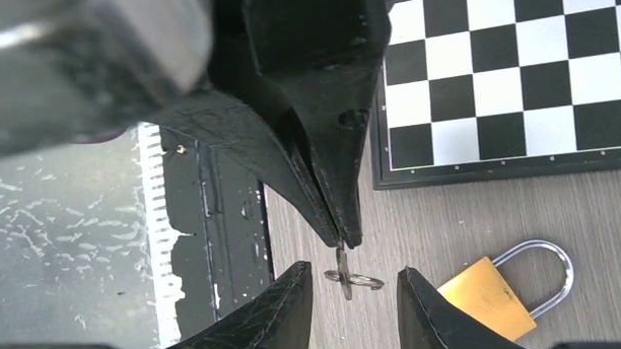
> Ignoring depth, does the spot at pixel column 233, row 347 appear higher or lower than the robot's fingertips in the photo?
lower
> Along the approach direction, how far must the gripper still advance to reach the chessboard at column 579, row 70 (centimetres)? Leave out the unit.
21.6
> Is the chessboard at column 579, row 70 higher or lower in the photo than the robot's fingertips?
higher
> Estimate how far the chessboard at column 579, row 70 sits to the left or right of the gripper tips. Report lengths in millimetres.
right: 166
